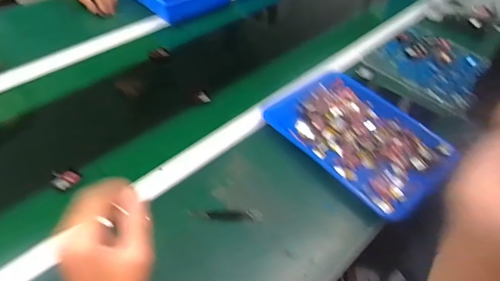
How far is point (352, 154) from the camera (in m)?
0.720
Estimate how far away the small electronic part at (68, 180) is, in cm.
63.2
